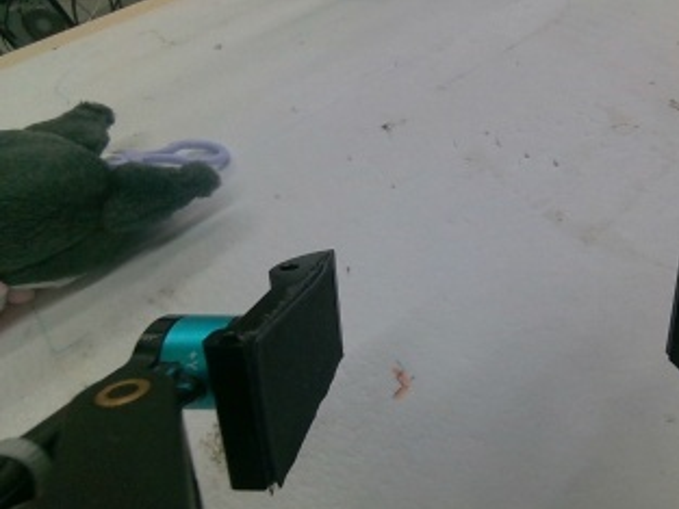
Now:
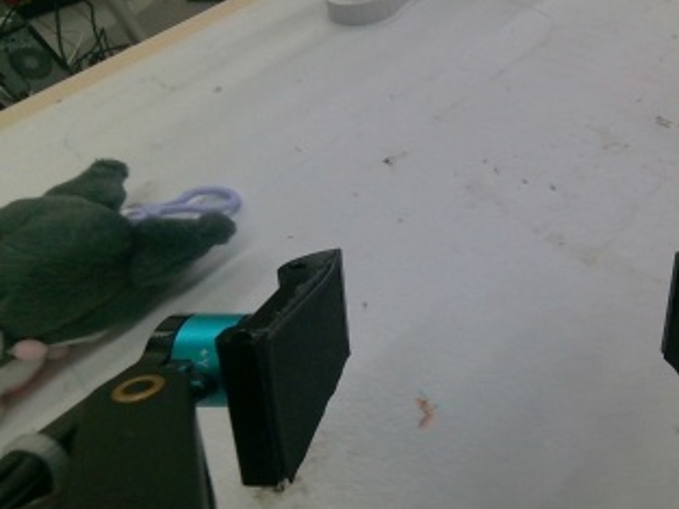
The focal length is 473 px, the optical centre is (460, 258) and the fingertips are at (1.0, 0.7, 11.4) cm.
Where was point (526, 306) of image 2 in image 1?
[518, 281]
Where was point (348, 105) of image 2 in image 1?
[350, 69]
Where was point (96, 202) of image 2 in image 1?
[74, 142]
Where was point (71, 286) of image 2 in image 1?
[36, 225]
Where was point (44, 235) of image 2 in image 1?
[11, 167]
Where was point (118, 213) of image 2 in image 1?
[97, 155]
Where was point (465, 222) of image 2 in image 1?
[461, 192]
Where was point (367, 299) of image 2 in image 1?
[351, 264]
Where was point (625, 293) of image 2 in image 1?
[624, 275]
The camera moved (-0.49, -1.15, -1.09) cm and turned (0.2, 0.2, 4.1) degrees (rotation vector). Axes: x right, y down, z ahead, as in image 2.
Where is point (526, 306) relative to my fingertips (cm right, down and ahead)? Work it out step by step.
In image 1: (518, 281)
Lens distortion: small
Without the rotation = (518, 281) rotated by (-0.2, -0.2, -4.1) degrees = (518, 278)
Shift in y = 278 − 306 = -28 px
Pixels from centre = 278 − 258 = 20 px
Depth = (focal length × move down − pixels from centre × move ahead) / shift = (473 × (-1.15) − 20 × (-1.09)) / (-28) = (-543.95 − (-21.8)) / (-28) = -522.15 / (-28) = 18.6 cm
Right of the camera = (x − centre x) × depth / focal length = (526 − 460) × 18.6 / 473 = 2.6 cm
Down from the camera = (y − centre y) × depth / focal length = (306 − 258) × 18.6 / 473 = 1.9 cm
From the fingertips = (right, down, depth) − fingertips = (2.6, 1.9, 18.6) − (1.0, 0.7, 11.4) = (1.6, 1.2, 7.2) cm
Is that point where the fingertips would close? no
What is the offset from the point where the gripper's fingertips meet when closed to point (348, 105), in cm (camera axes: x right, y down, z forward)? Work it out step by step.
In image 1: (350, 69)
Lens distortion: small
Without the rotation = (350, 69) rotated by (-0.2, -0.2, -4.1) degrees = (335, 79)
Shift in y = 79 − 105 = -26 px
Pixels from centre = 79 − 258 = -179 px
Depth = (focal length × move down − pixels from centre × move ahead) / shift = (473 × (-1.15) − (-179) × (-1.09)) / (-26) = (-543.95 − 195.11) / (-26) = -739.06 / (-26) = 28.4 cm
Right of the camera = (x − centre x) × depth / focal length = (348 − 460) × 28.4 / 473 = -6.7 cm
Down from the camera = (y − centre y) × depth / focal length = (105 − 258) × 28.4 / 473 = -9.2 cm
From the fingertips = (right, down, depth) − fingertips = (-6.7, -9.2, 28.4) − (1.0, 0.7, 11.4) = (-7.7, -9.9, 17.0) cm
Is that point where the fingertips would close? no
